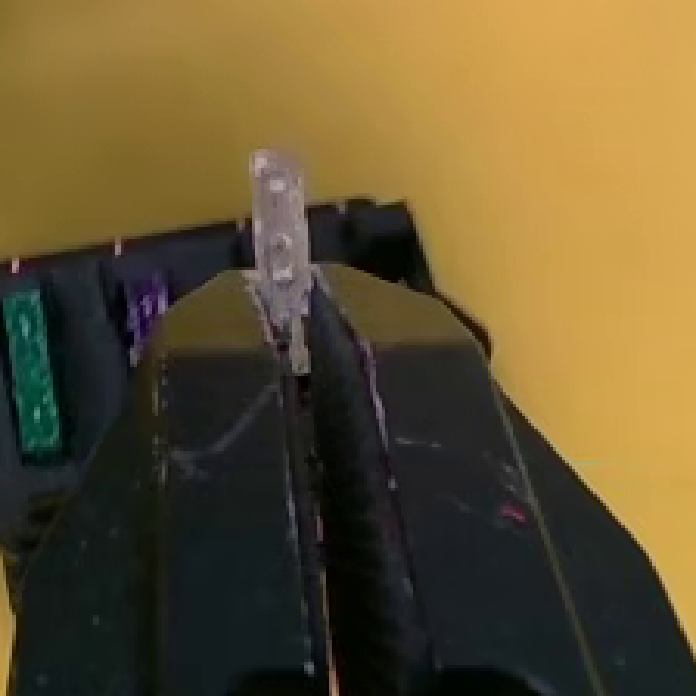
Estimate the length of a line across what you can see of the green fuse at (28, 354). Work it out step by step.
Physical size ≈ 2.3 cm
Edges: (19, 294), (44, 457)
Size in the image = √((44 - 19)² + (457 - 294)²) = 165 px
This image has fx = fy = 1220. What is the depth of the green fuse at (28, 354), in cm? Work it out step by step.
Distance = focal length × physical size / size in the image = 1220 × 2.3 / 165 = 17.0 cm
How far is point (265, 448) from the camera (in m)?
0.071
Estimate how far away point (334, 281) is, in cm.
9.2
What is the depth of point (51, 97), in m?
0.196
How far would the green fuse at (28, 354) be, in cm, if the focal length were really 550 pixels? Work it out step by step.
Distance = focal length × physical size / size in the image = 550 × 2.3 / 165 = 7.7 cm
